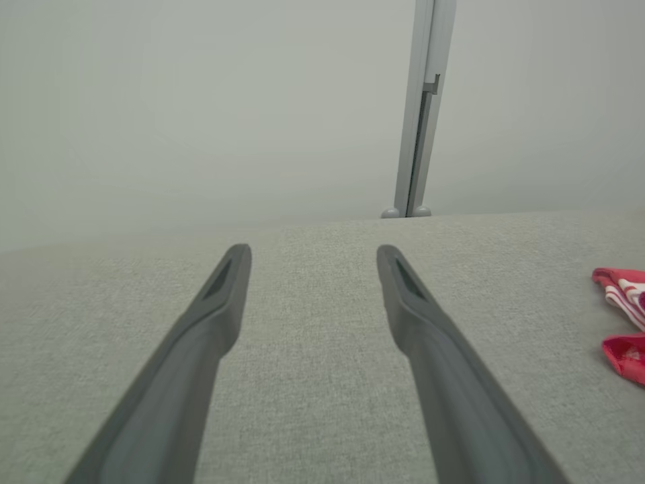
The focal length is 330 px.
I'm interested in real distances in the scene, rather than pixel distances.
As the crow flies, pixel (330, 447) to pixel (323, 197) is 22 inches.
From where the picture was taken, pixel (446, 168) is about 27 inches away.
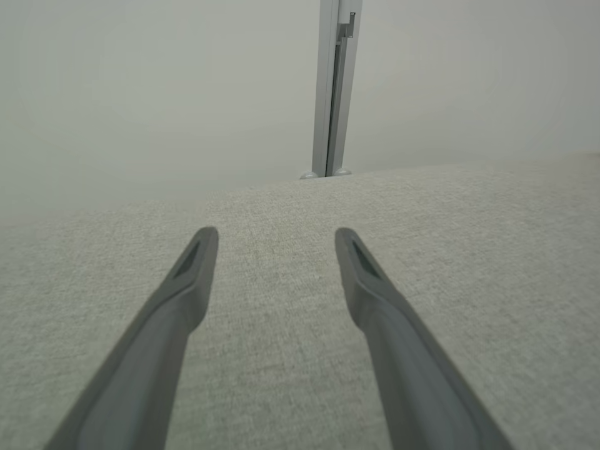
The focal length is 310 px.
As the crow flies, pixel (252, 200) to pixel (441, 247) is 5 inches.
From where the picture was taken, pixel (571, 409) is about 4 inches away.
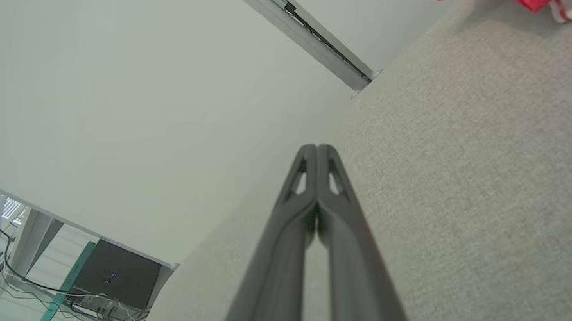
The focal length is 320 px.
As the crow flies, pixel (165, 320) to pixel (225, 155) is 17 inches.
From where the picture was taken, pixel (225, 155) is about 36 inches away.
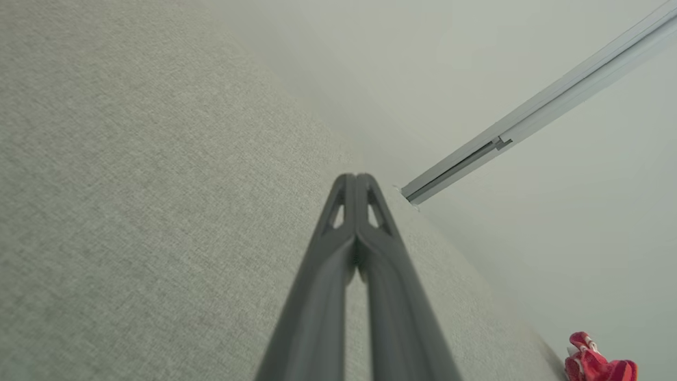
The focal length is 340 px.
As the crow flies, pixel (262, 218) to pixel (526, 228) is 29 inches.
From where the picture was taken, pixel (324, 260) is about 3 inches away.
